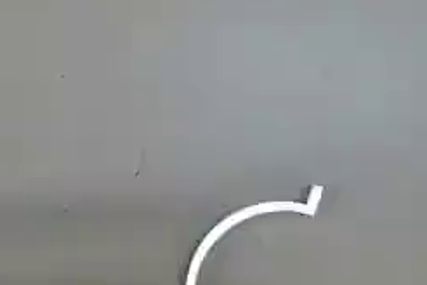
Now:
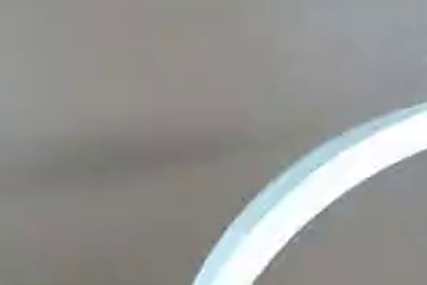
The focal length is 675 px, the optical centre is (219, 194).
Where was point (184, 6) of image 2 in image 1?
out of view
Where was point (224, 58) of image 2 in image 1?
out of view
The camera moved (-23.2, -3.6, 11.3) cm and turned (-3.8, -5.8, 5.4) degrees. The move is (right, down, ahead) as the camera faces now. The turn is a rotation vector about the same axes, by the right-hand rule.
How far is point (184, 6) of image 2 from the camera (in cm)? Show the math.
Match in image 1: out of view, so can't triangulate
Depth by eye ~ 45.5 cm
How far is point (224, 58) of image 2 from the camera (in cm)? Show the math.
Match in image 1: out of view, so can't triangulate
Depth by eye ~ 45.9 cm
